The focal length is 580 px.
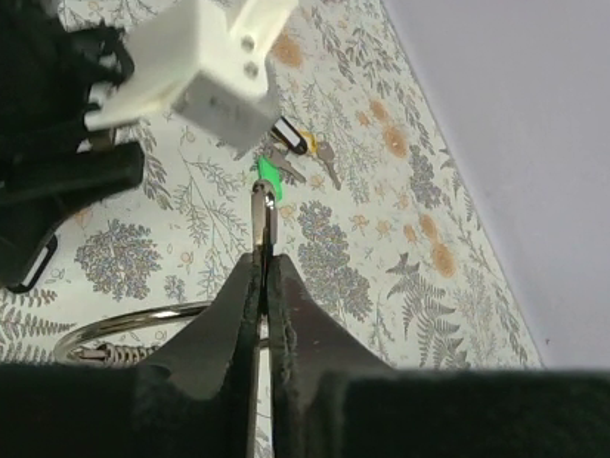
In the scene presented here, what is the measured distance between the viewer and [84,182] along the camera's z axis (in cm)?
22.7

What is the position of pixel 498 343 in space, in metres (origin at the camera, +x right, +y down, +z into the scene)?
(0.219, 0.129, 0.678)

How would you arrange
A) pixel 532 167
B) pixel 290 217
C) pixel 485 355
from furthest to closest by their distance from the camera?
1. pixel 532 167
2. pixel 485 355
3. pixel 290 217

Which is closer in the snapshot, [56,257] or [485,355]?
[56,257]

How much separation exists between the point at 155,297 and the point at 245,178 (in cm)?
14.5

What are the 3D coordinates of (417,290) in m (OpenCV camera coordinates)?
(0.115, 0.063, 0.611)

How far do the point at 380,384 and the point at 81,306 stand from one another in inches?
14.52

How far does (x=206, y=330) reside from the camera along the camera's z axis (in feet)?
0.306

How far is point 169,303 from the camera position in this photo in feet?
1.351

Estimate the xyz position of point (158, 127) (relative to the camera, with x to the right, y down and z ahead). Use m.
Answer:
(-0.118, -0.082, 0.458)

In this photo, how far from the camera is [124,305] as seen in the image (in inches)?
15.34

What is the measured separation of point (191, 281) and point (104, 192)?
202 mm

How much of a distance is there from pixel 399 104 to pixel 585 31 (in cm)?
22.0

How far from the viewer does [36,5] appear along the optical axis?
19.9 centimetres

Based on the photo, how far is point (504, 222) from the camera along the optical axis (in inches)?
29.97

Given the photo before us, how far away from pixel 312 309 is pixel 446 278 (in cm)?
57.3

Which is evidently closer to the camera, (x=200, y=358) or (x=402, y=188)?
(x=200, y=358)

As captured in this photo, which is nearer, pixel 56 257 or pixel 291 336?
pixel 291 336

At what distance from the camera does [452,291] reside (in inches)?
25.72

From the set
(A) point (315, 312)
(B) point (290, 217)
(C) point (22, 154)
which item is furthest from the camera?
(B) point (290, 217)

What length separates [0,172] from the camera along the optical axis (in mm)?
223

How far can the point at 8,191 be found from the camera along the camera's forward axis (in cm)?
22.3

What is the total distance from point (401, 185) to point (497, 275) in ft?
0.592
